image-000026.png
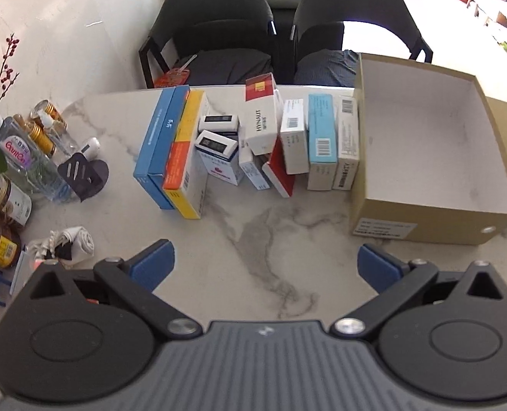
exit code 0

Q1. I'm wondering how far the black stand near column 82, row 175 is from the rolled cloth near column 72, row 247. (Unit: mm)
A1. 132 mm

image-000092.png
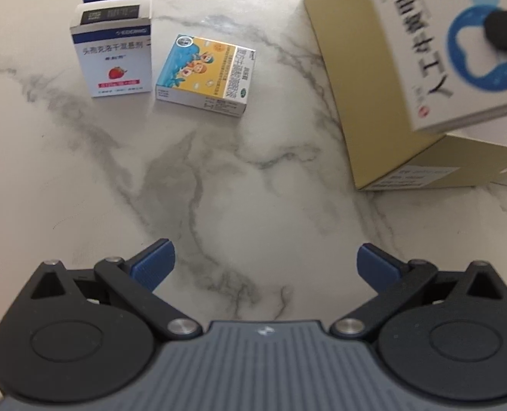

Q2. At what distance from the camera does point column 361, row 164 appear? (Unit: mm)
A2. 239 mm

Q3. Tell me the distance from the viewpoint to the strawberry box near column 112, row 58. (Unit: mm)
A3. 171 mm

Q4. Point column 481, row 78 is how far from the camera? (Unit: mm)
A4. 80 mm

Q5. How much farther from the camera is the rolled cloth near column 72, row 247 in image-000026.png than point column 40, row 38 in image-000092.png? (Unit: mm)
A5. 170 mm

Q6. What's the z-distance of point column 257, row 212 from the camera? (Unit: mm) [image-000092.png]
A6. 225 mm

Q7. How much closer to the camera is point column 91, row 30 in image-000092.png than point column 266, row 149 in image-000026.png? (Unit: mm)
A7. 233 mm

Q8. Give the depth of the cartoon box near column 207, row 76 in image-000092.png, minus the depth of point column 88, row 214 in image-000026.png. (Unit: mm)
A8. -239 mm

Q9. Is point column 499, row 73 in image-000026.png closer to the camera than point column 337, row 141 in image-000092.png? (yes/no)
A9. no

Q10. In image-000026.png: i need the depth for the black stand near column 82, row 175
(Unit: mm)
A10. 435 mm

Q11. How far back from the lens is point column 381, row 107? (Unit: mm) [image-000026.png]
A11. 488 mm

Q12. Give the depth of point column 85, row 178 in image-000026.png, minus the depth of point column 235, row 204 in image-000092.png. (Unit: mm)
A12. 219 mm

